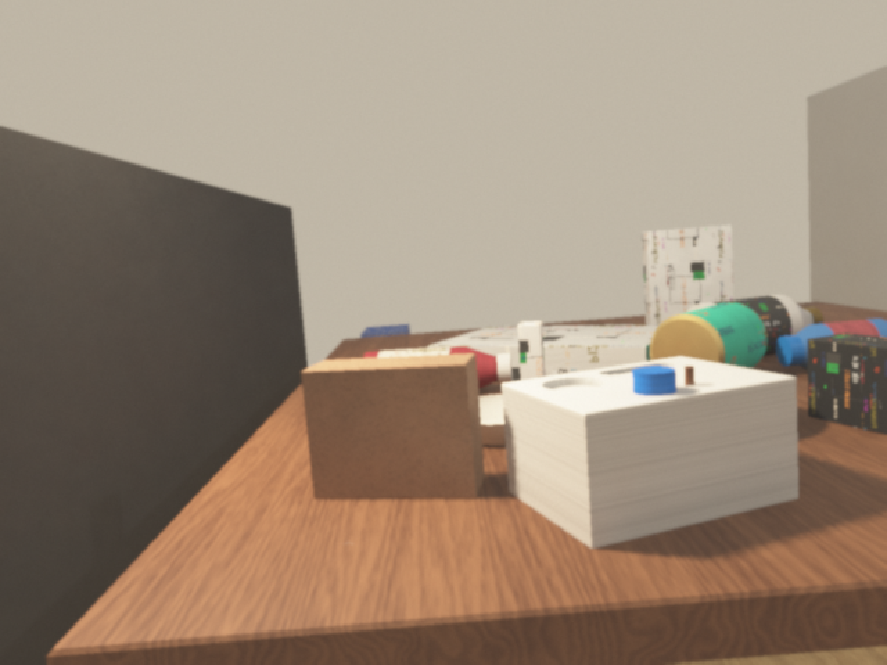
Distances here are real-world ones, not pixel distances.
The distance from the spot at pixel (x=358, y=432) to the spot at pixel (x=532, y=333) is 10.7 inches.
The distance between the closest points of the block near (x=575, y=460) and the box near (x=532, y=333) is 8.0 inches.
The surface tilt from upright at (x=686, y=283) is 0 deg.
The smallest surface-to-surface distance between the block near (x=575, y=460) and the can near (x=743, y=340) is 7.2 inches.
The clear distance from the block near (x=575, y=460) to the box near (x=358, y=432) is 0.8 inches.
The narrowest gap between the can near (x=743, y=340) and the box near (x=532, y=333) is 4.0 inches.
